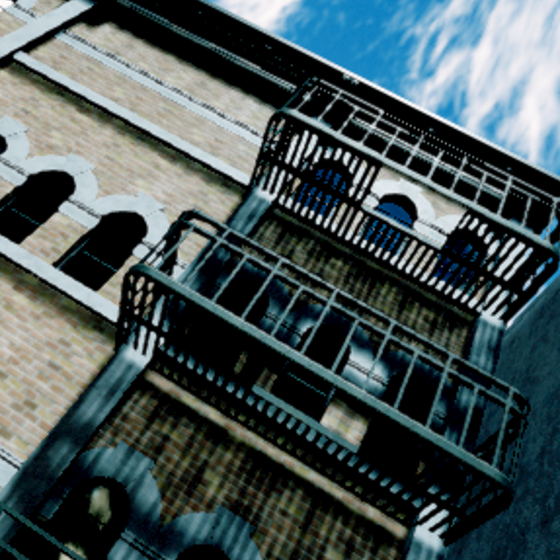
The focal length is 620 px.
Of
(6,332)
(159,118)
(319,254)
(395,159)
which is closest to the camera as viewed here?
(6,332)

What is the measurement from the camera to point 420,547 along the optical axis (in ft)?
17.9

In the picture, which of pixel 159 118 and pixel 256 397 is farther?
pixel 159 118

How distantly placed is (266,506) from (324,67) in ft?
20.6

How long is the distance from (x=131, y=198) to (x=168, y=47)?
3.18 metres

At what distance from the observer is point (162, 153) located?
7.64 m

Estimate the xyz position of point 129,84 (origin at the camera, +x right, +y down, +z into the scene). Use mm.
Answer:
(-2060, -2698, 8251)

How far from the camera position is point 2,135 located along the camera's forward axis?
7083mm

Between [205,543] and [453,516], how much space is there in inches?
77.8

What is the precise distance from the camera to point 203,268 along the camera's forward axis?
656 centimetres

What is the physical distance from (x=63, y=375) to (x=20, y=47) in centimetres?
479

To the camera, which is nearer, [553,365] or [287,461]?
[287,461]

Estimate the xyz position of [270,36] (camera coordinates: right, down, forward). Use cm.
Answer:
(-15, -372, 910)

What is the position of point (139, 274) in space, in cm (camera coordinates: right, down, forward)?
(-110, -7, 486)

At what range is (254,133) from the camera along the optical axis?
8.26m

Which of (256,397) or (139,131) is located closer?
(256,397)

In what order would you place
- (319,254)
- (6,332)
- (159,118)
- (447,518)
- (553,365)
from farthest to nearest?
(553,365) → (159,118) → (319,254) → (6,332) → (447,518)

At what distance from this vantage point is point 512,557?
7.84 metres

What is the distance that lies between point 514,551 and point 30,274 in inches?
252

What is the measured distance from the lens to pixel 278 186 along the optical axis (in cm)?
758

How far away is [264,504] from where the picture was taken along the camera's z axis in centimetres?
548

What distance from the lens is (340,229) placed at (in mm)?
7334

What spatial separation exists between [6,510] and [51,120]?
5216mm
